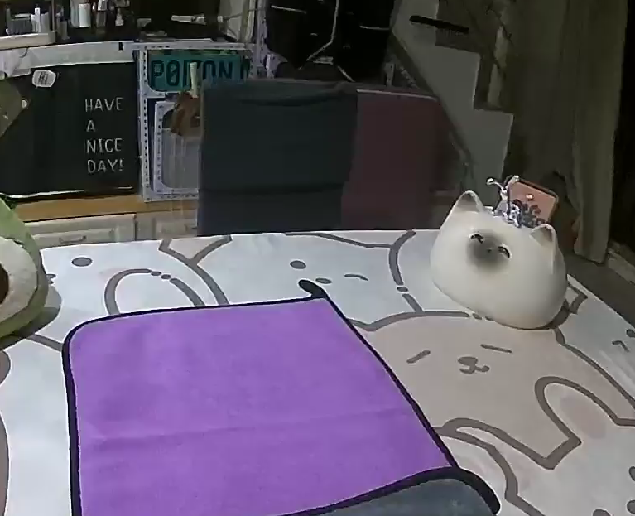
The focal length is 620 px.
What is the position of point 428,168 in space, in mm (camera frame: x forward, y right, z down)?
(2365, 434, -353)

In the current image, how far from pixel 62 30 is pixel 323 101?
1.17m

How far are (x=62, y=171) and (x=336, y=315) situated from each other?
1830 mm

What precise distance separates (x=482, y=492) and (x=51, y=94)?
2.07 metres

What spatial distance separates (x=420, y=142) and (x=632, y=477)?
1.89m

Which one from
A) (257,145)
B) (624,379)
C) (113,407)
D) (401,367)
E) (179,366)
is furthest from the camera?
(257,145)

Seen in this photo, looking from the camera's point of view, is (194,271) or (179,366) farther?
(194,271)

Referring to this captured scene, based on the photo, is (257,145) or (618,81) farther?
(618,81)

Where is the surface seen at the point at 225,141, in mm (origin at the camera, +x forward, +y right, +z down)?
(1365, -196, -265)

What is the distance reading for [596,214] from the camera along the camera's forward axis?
9.928 feet

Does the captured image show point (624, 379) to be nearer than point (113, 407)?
No

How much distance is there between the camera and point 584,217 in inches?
120.26

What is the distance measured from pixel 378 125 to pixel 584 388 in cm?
164.2

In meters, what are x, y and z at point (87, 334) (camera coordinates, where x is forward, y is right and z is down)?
(0.561, -0.220, 0.070)

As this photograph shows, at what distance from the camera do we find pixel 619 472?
0.50 m

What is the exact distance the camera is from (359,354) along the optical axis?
23.45 inches

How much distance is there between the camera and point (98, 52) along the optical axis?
2021mm

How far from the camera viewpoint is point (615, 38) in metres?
2.75

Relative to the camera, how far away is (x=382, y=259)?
814 millimetres

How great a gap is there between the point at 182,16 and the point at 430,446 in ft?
7.54

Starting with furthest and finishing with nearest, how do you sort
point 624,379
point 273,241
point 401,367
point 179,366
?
point 273,241 > point 624,379 > point 401,367 > point 179,366

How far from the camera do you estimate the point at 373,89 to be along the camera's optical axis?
7.091 feet

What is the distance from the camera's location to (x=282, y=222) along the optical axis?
1540 mm
